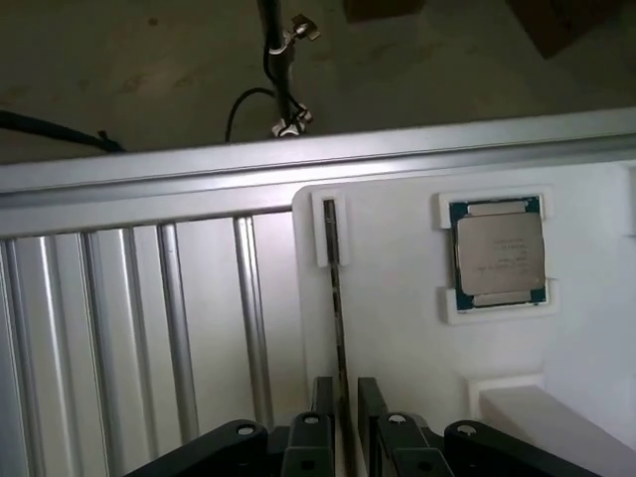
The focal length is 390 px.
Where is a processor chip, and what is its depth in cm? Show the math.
Position in the image: (498, 234)
Opposite edges: (494, 200), (502, 305)
Apparent size = √((502 − 494)² + (305 − 200)²) = 105 px
Actual size ≈ 5.2 cm
Depth = focal length × actual size ÷ apparent size = 390 × 5.2 ÷ 105 = 19.3 cm
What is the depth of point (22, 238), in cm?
20.1
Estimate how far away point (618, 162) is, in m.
0.202
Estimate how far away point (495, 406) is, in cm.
18.2
